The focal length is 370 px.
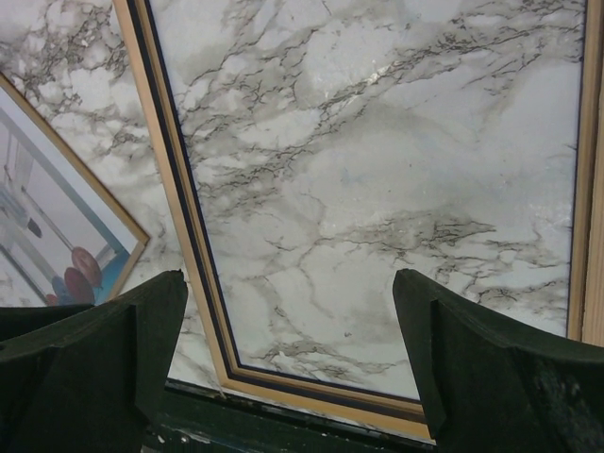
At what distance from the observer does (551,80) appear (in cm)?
20.7

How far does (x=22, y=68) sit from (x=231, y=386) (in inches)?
16.41

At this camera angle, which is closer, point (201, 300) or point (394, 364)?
point (394, 364)

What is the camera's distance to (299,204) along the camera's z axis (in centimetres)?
30.7

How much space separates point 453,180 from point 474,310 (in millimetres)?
171

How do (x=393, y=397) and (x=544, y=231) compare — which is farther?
(x=393, y=397)

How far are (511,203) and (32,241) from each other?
589mm

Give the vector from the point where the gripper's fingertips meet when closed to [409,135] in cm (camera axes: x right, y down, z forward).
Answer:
(7.7, -8.3, 10.2)

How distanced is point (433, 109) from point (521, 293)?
0.460ft

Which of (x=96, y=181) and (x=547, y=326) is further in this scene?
(x=96, y=181)

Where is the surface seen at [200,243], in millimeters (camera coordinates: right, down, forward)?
(-102, 15, 364)

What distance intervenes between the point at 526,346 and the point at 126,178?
400mm

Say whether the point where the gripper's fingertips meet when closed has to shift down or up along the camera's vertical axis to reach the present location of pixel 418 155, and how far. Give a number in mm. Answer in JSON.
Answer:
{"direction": "up", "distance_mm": 70}

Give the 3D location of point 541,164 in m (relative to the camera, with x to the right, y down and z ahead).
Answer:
(0.144, -0.039, 0.223)

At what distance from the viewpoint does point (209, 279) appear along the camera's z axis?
0.375m

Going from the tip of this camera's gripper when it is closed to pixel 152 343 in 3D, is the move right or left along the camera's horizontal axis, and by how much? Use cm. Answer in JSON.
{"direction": "left", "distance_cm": 4.1}

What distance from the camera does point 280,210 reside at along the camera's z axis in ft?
1.042

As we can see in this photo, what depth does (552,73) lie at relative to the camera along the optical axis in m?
0.205

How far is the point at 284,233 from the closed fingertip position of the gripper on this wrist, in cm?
17.6

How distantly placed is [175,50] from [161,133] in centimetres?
7.0

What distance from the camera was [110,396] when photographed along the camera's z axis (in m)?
0.090

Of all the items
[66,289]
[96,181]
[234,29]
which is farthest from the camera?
[66,289]

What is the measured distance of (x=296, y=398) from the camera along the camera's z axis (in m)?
0.361

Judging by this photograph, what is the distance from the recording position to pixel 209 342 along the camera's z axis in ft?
1.281

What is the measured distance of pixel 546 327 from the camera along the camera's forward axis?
0.254m

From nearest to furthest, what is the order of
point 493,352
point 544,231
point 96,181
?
1. point 493,352
2. point 544,231
3. point 96,181

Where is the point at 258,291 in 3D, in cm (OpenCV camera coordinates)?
(-4.5, 6.1, 36.1)
